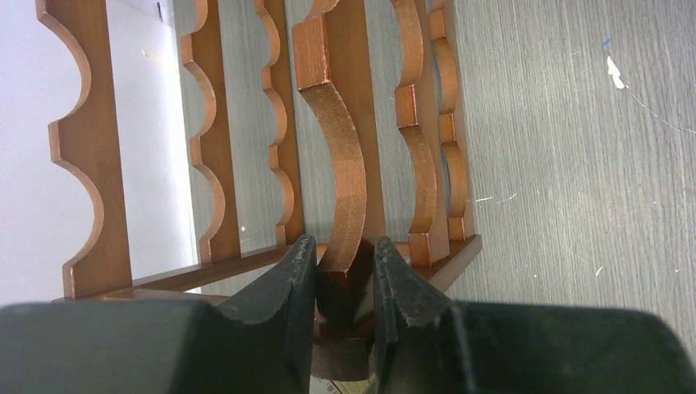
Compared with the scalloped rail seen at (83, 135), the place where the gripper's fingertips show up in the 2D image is lower.
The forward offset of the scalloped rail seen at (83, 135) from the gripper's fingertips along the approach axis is 102 millimeters.
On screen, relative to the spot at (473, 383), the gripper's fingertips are higher.
